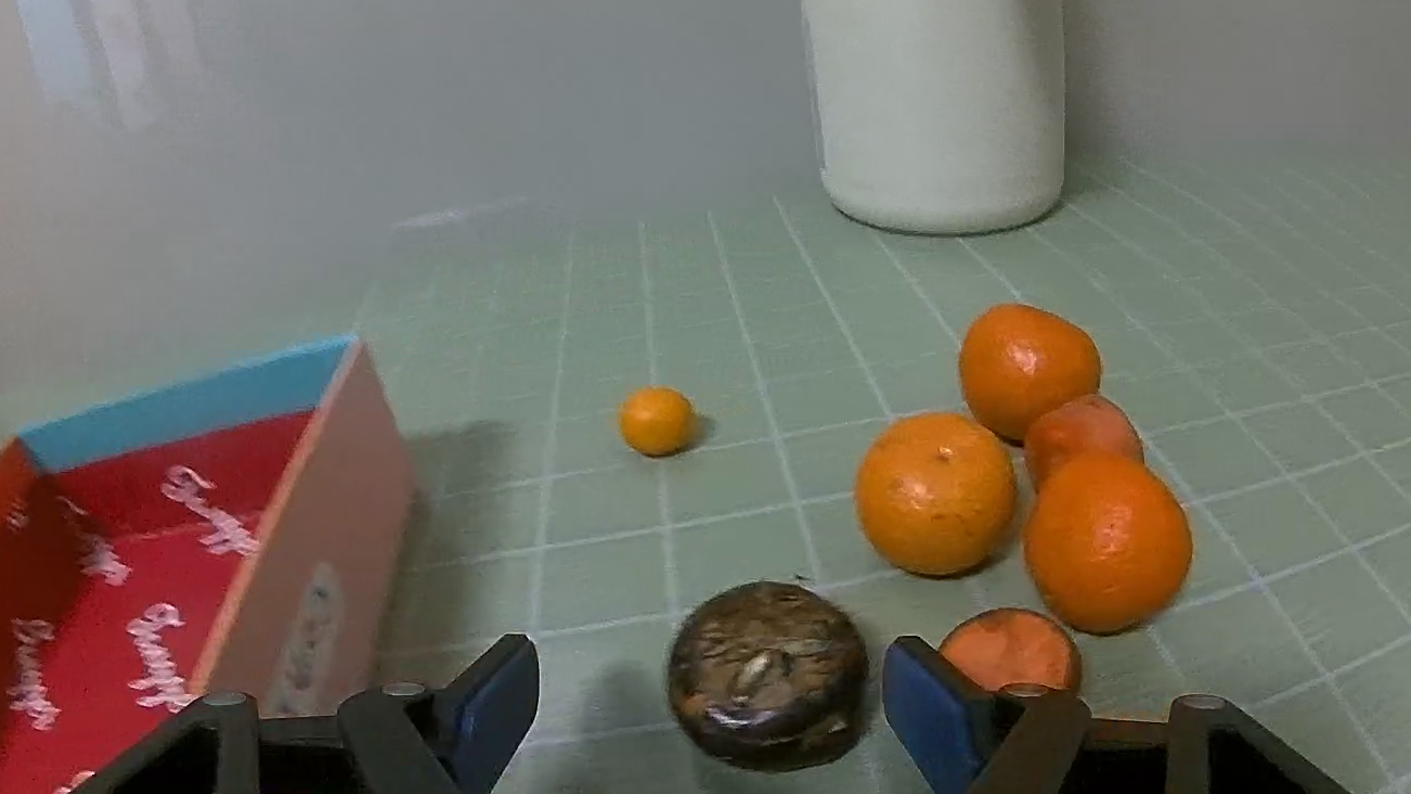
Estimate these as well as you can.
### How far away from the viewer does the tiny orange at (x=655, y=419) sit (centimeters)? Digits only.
24.8

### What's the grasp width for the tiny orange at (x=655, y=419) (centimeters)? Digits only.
2.4

